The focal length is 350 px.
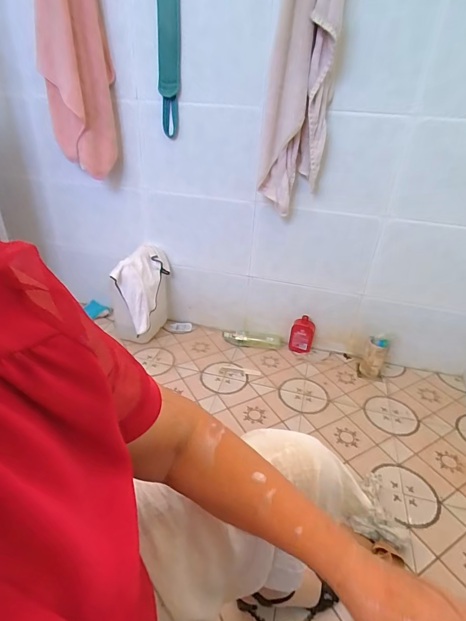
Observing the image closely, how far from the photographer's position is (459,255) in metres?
1.157

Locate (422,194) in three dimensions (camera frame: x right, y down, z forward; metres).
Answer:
(0.591, -0.362, 1.104)

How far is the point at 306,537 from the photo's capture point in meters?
0.315

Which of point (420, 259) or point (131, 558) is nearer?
point (131, 558)

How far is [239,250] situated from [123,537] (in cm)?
117.8

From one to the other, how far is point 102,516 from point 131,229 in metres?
1.324

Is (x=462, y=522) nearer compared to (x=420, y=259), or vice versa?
(x=462, y=522)

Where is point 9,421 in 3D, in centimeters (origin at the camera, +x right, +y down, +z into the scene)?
(-12.9, 6.4, 19.9)

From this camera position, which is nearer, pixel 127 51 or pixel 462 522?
pixel 462 522

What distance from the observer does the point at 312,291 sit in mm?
1357

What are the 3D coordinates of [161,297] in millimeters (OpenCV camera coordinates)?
(-310, -55, 1505)

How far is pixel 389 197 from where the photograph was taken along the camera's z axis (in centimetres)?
112.9

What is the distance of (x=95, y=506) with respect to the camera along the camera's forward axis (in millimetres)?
231

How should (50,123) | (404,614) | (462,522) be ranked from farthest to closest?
(50,123), (462,522), (404,614)

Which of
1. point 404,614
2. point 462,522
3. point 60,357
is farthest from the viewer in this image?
point 462,522

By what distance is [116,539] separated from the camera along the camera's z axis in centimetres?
23.4

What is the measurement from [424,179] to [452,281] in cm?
36.1

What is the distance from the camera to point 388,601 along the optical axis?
0.939 feet

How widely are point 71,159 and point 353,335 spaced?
1223mm

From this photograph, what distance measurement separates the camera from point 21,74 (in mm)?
1189

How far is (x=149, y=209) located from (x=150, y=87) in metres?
0.394

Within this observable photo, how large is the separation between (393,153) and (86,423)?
3.668 feet

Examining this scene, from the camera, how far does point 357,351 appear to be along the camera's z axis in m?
1.394
